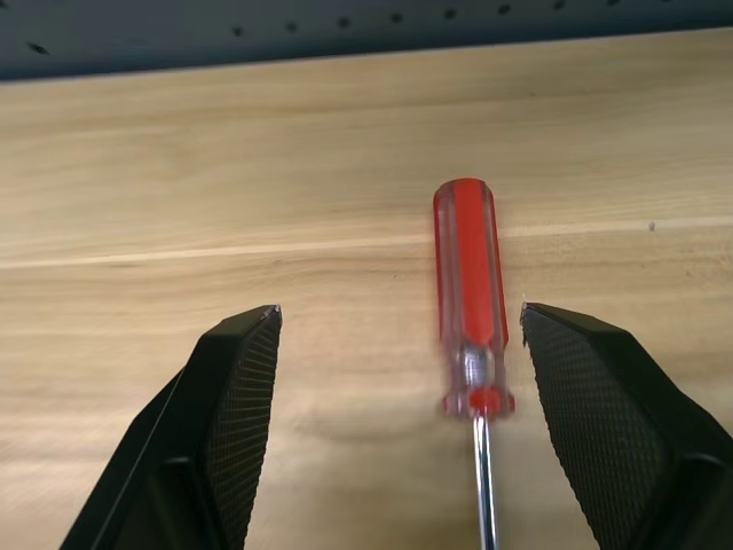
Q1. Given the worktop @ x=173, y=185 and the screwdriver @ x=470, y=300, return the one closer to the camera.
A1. screwdriver

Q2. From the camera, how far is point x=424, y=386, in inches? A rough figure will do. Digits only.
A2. 6

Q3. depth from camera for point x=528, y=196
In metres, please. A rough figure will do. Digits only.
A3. 0.18

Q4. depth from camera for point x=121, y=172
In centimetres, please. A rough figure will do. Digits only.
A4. 20

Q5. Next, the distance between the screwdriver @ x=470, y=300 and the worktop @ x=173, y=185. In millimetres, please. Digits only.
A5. 137

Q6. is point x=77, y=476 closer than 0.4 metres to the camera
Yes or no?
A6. yes

